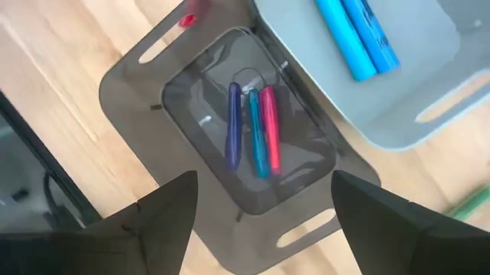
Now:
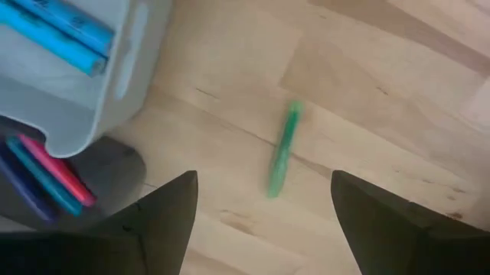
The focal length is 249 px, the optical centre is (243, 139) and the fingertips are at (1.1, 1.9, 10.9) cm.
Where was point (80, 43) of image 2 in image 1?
[370, 56]
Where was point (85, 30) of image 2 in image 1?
[385, 51]
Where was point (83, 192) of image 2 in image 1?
[278, 161]
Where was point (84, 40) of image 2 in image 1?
[378, 57]
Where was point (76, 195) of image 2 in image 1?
[273, 162]
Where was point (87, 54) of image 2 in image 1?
[371, 67]
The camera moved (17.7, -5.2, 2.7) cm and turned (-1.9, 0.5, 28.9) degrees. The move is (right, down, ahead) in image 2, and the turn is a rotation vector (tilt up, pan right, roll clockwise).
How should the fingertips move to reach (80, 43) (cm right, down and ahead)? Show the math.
In image 1: (370, 56)
Lens distortion: small
With the camera's turn undone = (370, 56) rotated by (1.9, -0.5, -28.9) degrees = (311, -4)
Parallax in x = 311 - 80 = 231 px
Pixels from centre = 311 - 243 = 68 px
Depth = (focal length · move right - pixels from centre · move ahead) / parallax = (249 · 17.7 - 68 · 2.7) / 231 = (4407.3 - 183.6) / 231 = 4223.7 / 231 = 18.3 cm
Right of the camera ≈ -12.1 cm
Down from the camera ≈ -7.2 cm
Offset = (right, down, depth) - fingertips = (-12.1, -7.2, 18.3) - (1.1, 1.9, 10.9) = (-13.2, -9.1, 7.4) cm
Is that point where the fingertips would close? no
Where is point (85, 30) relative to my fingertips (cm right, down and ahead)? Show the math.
In image 1: (385, 51)
Lens distortion: small
With the camera's turn undone = (385, 51) rotated by (1.9, -0.5, -28.9) degrees = (322, -16)
Parallax in x = 322 - 85 = 237 px
Pixels from centre = 322 - 243 = 79 px
Depth = (focal length · move right - pixels from centre · move ahead) / parallax = (249 · 17.7 - 79 · 2.7) / 237 = (4407.3 - 213.3) / 237 = 4194 / 237 = 17.7 cm
Right of the camera ≈ -11.4 cm
Down from the camera ≈ -7.8 cm
Offset = (right, down, depth) - fingertips = (-11.4, -7.8, 17.7) - (1.1, 1.9, 10.9) = (-12.5, -9.7, 6.8) cm
Is that point where the fingertips would close? no
